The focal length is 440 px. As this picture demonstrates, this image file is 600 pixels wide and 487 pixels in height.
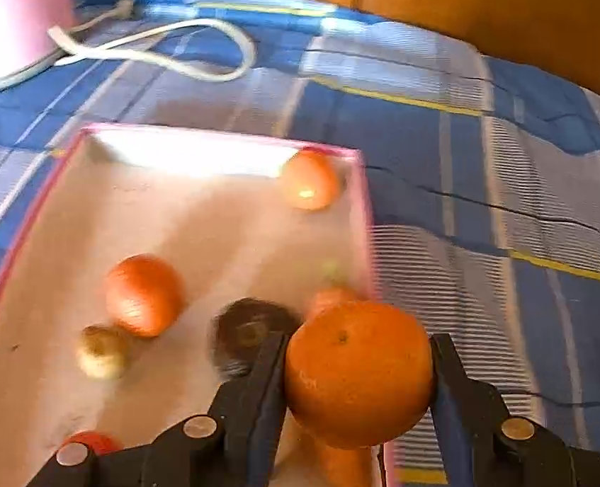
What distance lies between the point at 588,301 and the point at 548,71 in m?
0.359

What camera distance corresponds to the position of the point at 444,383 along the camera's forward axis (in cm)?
9.0

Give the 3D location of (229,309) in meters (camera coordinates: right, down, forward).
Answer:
(-0.033, 0.031, 0.201)

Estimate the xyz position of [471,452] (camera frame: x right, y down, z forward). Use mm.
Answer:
(29, 38, 67)

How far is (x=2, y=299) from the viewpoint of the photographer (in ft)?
0.607

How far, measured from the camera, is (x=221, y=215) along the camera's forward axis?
0.266 metres

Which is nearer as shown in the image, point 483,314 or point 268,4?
point 483,314

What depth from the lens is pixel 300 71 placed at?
383 mm

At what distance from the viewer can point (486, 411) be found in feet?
0.252

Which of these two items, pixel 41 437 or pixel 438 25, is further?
pixel 438 25

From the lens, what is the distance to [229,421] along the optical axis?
0.257 feet

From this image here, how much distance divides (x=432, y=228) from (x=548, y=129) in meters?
0.213

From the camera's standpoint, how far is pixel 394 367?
0.097 meters

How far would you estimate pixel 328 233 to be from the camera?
26.3 centimetres

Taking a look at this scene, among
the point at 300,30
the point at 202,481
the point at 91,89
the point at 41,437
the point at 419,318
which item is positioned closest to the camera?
the point at 202,481

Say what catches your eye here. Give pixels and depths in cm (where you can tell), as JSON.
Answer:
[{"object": "dark fruit", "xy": [250, 330], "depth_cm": 19.5}, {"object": "pink-rimmed tray", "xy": [371, 232]}, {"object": "red fruit", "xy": [91, 443]}, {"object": "carrot", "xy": [346, 469], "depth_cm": 16.5}, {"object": "small brownish fruit", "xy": [103, 351], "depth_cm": 17.7}, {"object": "white cord", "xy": [246, 48]}]

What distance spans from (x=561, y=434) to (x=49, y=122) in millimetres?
427

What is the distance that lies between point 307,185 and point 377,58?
0.711 feet
